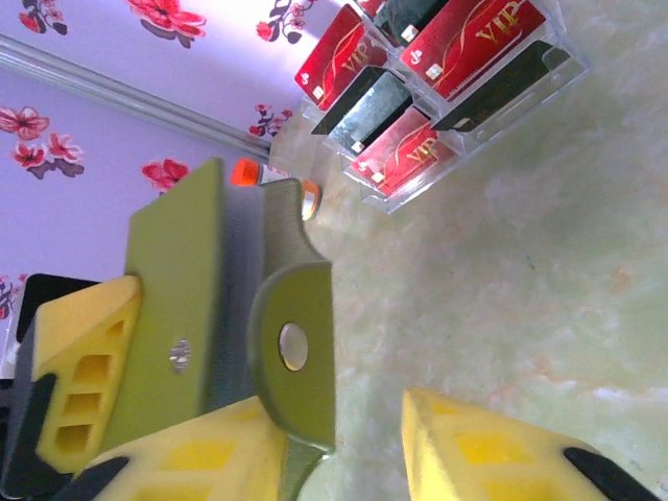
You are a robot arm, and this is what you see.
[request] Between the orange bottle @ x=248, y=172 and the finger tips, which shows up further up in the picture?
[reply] the orange bottle @ x=248, y=172
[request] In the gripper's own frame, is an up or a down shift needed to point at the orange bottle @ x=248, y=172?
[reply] down
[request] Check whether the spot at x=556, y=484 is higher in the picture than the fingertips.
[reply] no
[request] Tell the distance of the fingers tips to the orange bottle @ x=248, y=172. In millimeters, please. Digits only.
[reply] 422
